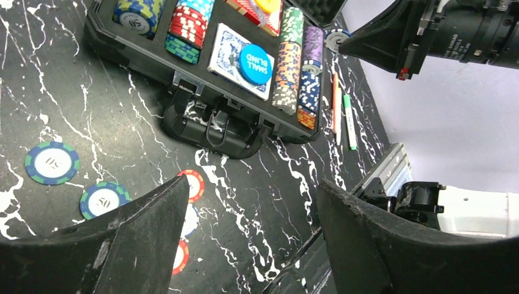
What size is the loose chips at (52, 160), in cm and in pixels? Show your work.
Physical size ≈ 4.0 cm
Edges: (52, 141), (52, 185)
Size in the image = 185 - 141 = 44 px
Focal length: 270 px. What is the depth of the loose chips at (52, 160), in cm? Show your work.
Depth = focal length * physical size / size in the image = 270 * 4.0 / 44 = 24.5 cm
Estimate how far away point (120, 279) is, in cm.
7.6
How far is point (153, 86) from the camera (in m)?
0.316
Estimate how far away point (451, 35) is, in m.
0.249
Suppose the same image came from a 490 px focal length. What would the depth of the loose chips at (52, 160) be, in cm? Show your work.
Depth = focal length * physical size / size in the image = 490 * 4.0 / 44 = 44.5 cm
